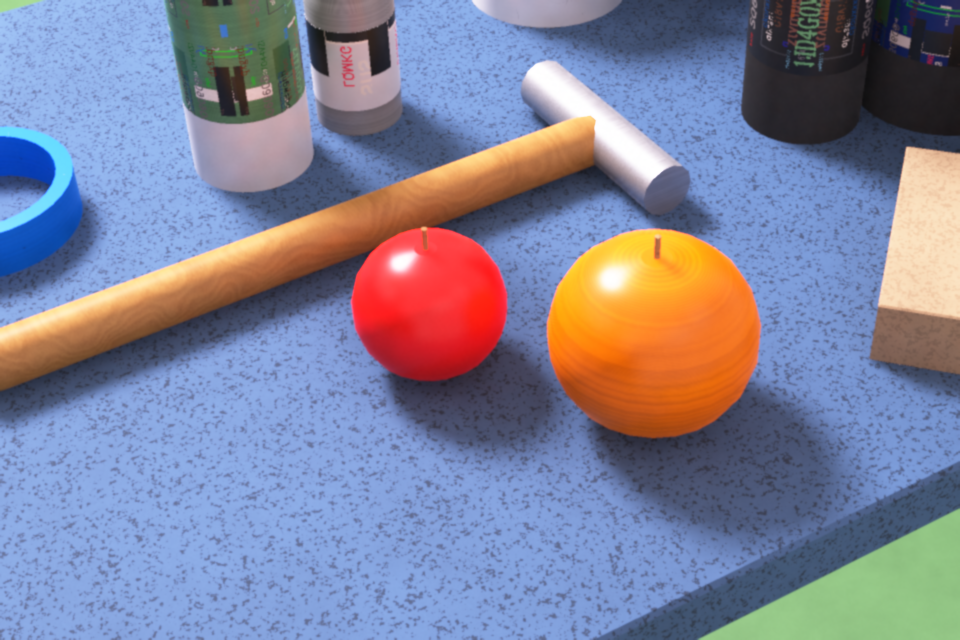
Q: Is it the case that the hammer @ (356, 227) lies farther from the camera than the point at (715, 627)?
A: Yes.
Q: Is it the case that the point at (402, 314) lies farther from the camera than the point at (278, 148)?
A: No.
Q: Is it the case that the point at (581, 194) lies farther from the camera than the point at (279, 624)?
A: Yes.
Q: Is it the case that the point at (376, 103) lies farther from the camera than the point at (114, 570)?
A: Yes.
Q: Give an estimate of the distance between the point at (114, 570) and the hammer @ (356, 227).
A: ~7.9 in.
